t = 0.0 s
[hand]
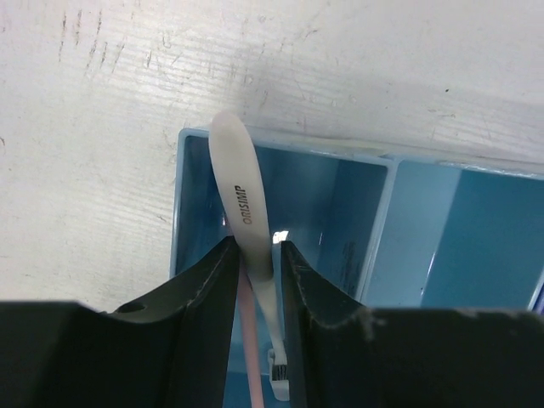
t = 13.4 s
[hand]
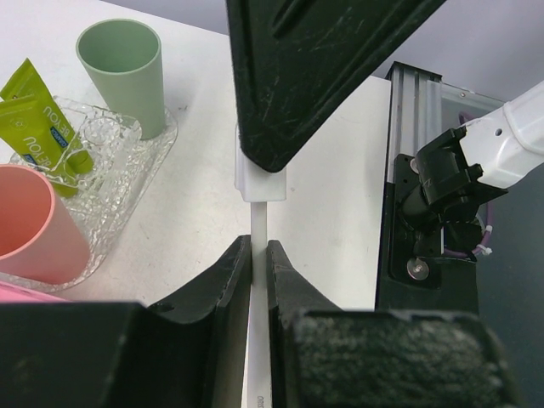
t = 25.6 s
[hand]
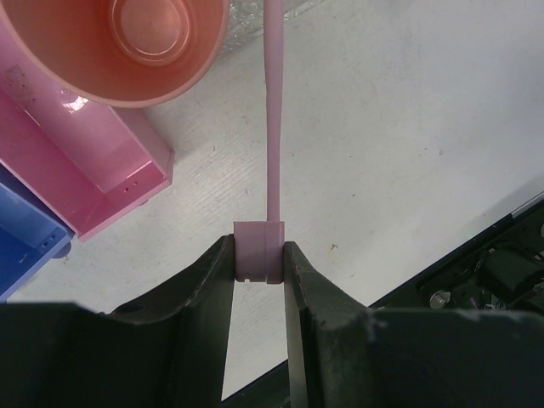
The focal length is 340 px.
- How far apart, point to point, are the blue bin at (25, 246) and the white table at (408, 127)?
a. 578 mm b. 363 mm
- b
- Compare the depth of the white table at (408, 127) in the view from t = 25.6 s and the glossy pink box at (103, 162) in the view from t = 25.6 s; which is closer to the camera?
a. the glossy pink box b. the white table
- a
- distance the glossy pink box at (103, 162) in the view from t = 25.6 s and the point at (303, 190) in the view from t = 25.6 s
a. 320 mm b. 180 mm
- b
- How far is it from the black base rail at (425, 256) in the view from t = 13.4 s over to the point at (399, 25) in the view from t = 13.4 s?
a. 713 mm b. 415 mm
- b
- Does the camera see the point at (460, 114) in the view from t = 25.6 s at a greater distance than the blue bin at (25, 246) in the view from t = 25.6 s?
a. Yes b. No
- a
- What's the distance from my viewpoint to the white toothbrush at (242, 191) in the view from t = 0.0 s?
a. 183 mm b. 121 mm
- b
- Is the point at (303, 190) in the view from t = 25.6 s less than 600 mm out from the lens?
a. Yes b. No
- a
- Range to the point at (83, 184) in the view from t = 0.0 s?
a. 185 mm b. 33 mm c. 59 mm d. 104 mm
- a
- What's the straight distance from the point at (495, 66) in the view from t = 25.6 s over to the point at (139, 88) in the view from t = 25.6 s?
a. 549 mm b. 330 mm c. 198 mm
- b
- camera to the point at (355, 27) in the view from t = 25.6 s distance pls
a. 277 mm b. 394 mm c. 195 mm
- a
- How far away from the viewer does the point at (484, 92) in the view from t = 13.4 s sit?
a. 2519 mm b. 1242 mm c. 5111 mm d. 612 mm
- d
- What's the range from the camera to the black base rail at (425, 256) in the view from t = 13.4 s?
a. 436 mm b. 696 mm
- a
